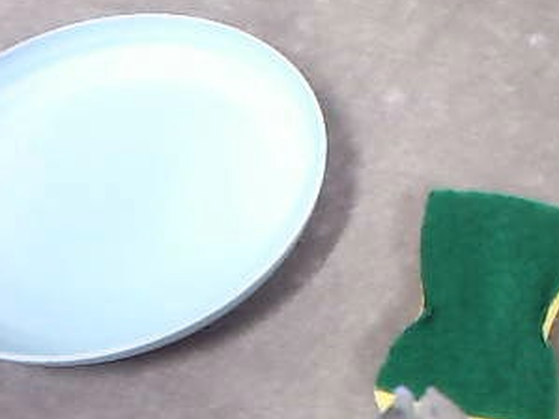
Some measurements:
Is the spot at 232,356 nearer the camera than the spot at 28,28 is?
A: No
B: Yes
B
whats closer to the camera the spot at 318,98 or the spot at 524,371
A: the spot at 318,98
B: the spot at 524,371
B
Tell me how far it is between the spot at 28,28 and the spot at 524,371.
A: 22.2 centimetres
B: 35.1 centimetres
B
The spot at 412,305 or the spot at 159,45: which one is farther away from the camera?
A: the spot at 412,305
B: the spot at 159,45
B
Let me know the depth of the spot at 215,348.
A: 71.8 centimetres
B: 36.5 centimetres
B
